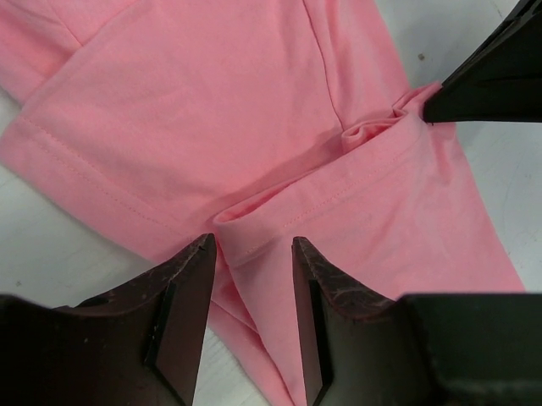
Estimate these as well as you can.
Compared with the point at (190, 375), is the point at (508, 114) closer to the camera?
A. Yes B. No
B. No
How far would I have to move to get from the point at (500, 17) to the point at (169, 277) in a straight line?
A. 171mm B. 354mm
B. 354mm
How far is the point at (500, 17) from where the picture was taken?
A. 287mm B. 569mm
A. 287mm
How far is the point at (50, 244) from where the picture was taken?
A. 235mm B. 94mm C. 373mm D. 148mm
D. 148mm
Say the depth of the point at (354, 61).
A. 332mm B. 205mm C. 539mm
B. 205mm
